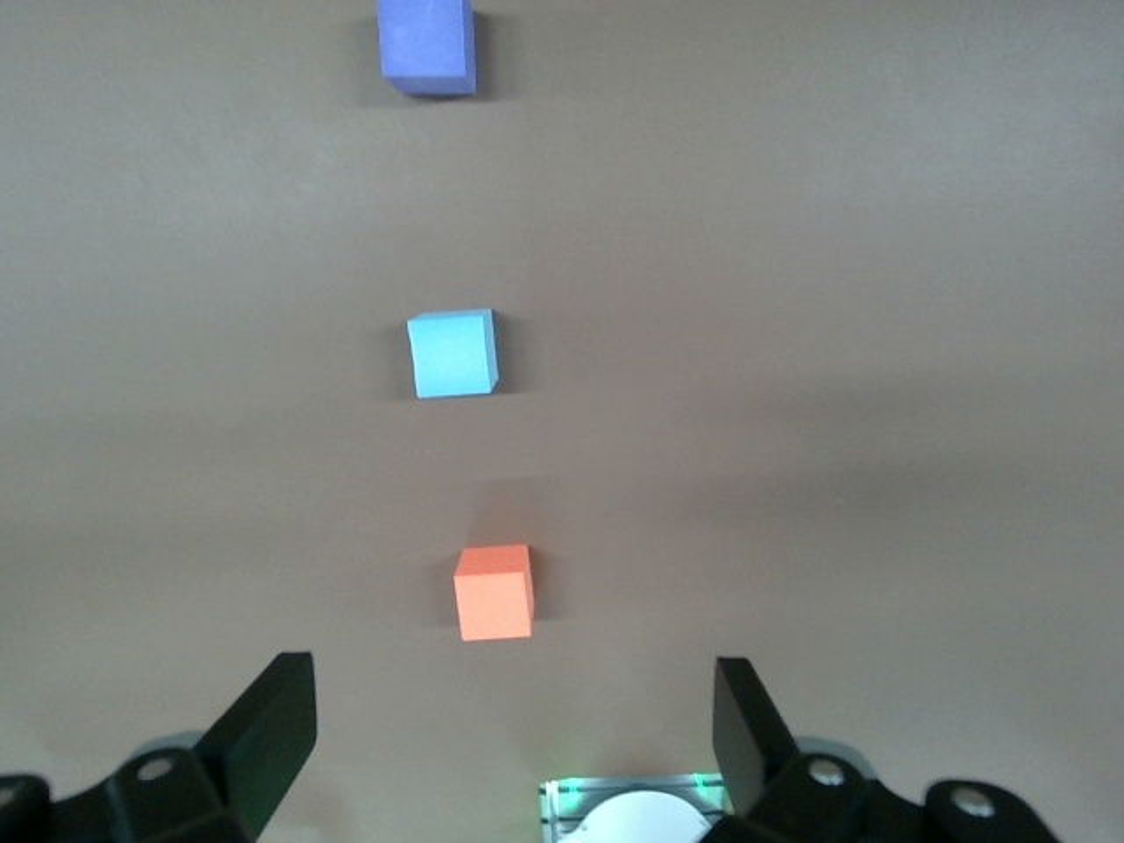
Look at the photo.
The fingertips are 44.5 centimeters off the table.
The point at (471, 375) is 6.0 centimeters above the table.
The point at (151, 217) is 0.0 centimeters above the table.
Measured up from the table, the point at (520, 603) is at 5.5 centimeters.
